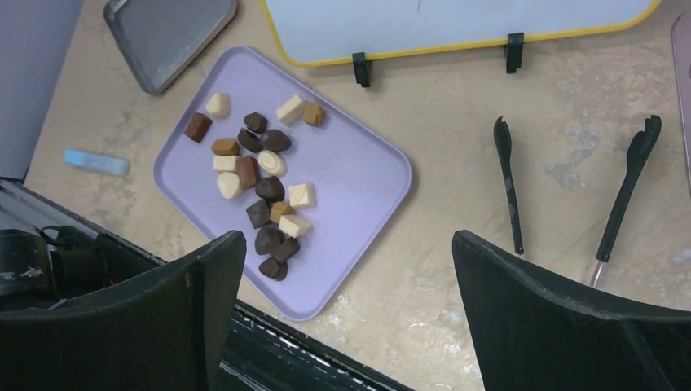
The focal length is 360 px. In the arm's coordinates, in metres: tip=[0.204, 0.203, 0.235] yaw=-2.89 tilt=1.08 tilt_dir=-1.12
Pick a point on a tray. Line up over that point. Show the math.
Tray: at (358, 175)
Going straight down, the gripper lands at: (429, 246)
Gap right in the image ≈ -0.072 m
Gap up in the image ≈ 0.077 m
Image right, in the arm's axes = (cos(yaw), sin(yaw)) = (cos(-2.89), sin(-2.89)) = (-0.969, -0.249)
Image up, in the arm's axes = (-sin(yaw), cos(yaw)) = (0.249, -0.969)
Move = gap right · image right + gap up · image up = -0.072 · (-0.969, -0.249) + 0.077 · (0.249, -0.969) = (0.089, -0.057) m
Target = tip + move = (0.204, 0.203) + (0.089, -0.057) = (0.293, 0.146) m
Length of the move = √(0.089² + (-0.057)²) = 0.106 m
Lined up to begin with (within 0.02 m)? 0.106 ≥ 0.02, so no
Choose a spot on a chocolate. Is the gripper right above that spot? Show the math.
Chocolate: at (270, 189)
Going straight down, the gripper lands at: (429, 246)
Gap right in the image ≈ -0.174 m
Gap up in the image ≈ 0.065 m
Image right, in the arm's axes = (cos(yaw), sin(yaw)) = (cos(-2.89), sin(-2.89)) = (-0.969, -0.249)
Image up, in the arm's axes = (-sin(yaw), cos(yaw)) = (0.249, -0.969)
Move = gap right · image right + gap up · image up = -0.174 · (-0.969, -0.249) + 0.065 · (0.249, -0.969) = (0.185, -0.020) m
Target = tip + move = (0.204, 0.203) + (0.185, -0.020) = (0.389, 0.183) m
Length of the move = √(0.185² + (-0.020)²) = 0.186 m
Lined up (within 0.02 m)? 0.186 ≥ 0.02, so no
